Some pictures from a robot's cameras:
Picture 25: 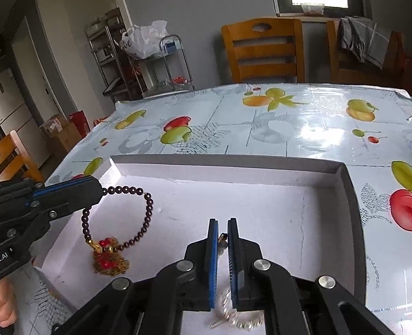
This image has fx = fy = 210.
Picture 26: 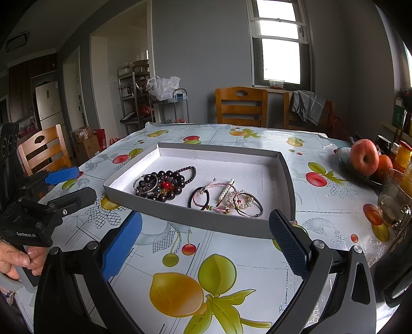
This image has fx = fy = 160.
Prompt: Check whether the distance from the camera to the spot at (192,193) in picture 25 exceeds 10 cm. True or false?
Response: true

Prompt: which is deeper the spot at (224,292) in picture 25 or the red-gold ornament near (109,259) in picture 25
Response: red-gold ornament near (109,259) in picture 25

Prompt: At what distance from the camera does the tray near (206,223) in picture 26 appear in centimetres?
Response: 19.1

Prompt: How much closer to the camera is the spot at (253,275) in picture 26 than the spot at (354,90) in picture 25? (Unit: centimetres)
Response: 19.6

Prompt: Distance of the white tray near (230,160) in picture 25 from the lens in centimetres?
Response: 21.1

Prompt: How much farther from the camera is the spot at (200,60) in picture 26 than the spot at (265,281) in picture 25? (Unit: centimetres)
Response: 108.3

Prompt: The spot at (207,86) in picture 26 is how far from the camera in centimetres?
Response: 125.4

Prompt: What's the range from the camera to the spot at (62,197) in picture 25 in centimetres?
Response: 10.8

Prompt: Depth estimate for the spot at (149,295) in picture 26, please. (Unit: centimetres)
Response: 11.8

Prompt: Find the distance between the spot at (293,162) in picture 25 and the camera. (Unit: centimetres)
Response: 18.5

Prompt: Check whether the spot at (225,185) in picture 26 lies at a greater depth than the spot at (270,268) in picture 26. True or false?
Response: true

